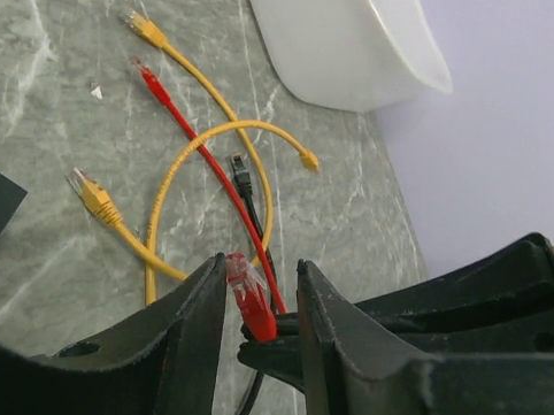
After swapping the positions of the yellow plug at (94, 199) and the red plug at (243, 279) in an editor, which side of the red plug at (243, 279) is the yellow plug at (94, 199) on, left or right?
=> Right.
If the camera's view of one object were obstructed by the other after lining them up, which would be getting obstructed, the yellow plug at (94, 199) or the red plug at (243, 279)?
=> The yellow plug.
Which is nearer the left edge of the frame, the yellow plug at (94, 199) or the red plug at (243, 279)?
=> The yellow plug.
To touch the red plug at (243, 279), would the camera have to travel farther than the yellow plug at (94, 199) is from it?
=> No.
